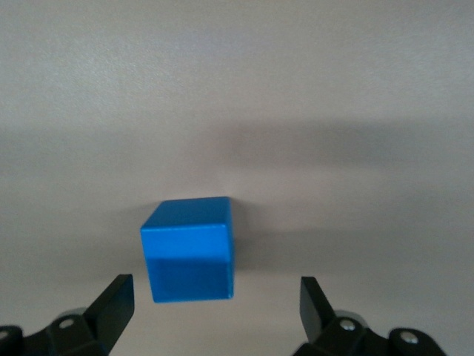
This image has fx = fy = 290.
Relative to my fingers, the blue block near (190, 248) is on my left.
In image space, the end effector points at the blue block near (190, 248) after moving up.
